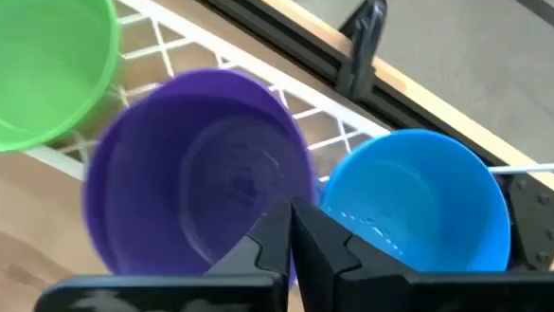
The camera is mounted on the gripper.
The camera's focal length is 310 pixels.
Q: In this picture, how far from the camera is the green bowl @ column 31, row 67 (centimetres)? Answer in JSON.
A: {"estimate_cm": 19.9}
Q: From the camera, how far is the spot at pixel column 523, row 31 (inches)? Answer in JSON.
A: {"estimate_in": 50.9}
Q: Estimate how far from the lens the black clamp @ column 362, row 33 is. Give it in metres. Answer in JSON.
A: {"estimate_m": 0.219}
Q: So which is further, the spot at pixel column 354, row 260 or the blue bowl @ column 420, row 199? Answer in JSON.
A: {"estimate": "blue bowl @ column 420, row 199"}
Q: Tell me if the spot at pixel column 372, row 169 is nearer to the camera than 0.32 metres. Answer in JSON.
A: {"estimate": true}
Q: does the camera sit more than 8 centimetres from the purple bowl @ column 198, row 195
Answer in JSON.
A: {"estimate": true}
